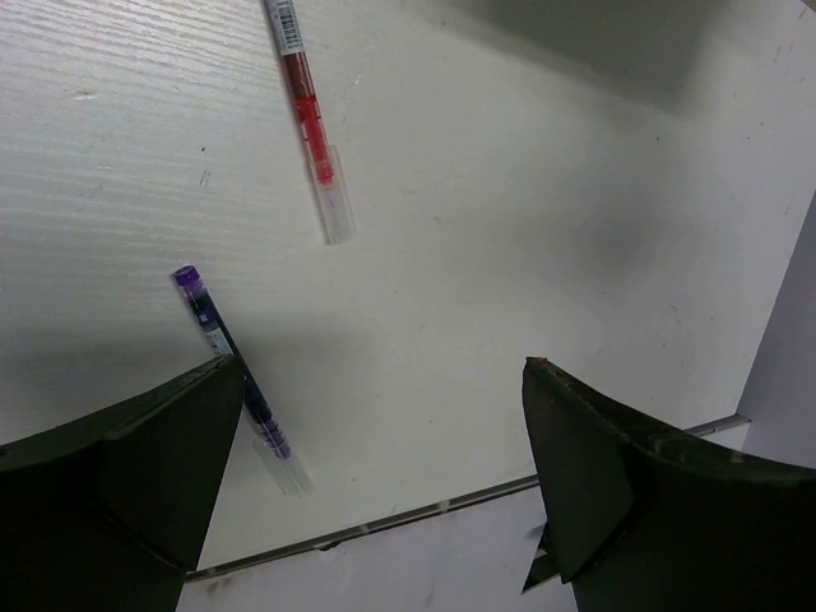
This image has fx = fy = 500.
<question>Straight-line distance, gripper fingertips to the purple pen at pixel x=273, y=449? Use a full sentence.</question>
<answer>The gap from the gripper tips to the purple pen at pixel x=273, y=449 is around 139 mm.</answer>
<question>Which way should I jog the tool to line it up with the red pen at pixel x=324, y=162, left or right? Use a full sentence.</question>
<answer>Horizontally, the red pen at pixel x=324, y=162 is offset from the gripper to the left.</answer>
<question>What is the forward (approach-axis) distance from the jaw tips to the red pen at pixel x=324, y=162? Use a full sentence.</question>
<answer>The forward distance from the fingertips along the approach axis to the red pen at pixel x=324, y=162 is 114 mm.</answer>
